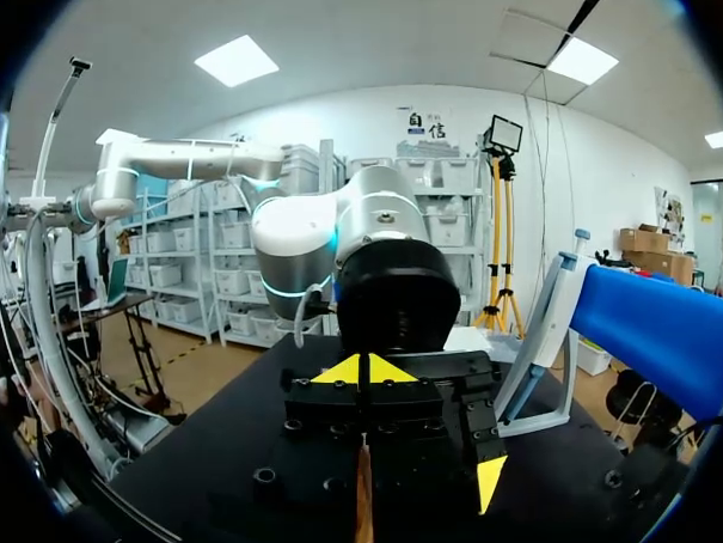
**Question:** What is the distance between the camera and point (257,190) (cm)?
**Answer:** 54.3 cm from the camera.

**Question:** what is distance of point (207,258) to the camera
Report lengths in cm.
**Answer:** It's roughly 250.1 cm from the lens.

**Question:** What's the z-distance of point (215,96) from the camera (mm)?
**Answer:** The depth is 1897 mm.

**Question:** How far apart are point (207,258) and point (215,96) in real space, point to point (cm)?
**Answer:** Just about 185.5 cm.

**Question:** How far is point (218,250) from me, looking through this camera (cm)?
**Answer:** Depth: 206.9 cm.

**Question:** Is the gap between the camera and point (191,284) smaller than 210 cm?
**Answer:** no

